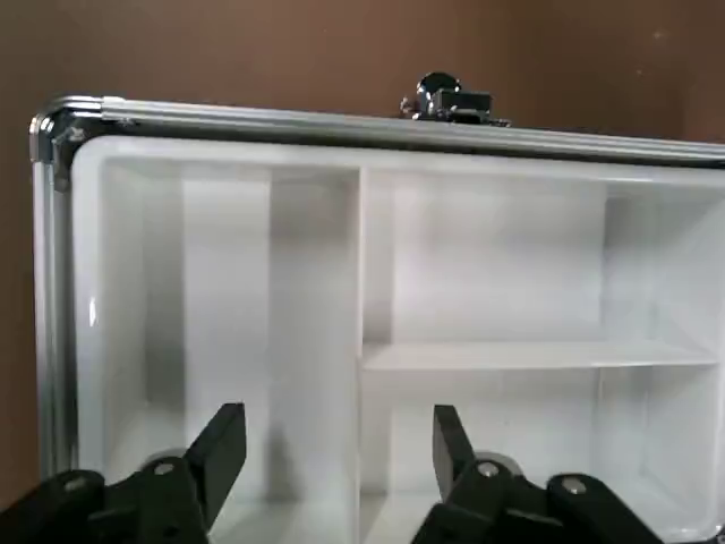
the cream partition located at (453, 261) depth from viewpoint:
18.0 cm
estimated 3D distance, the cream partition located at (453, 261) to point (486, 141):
5.3 cm
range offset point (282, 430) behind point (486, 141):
3.2 cm
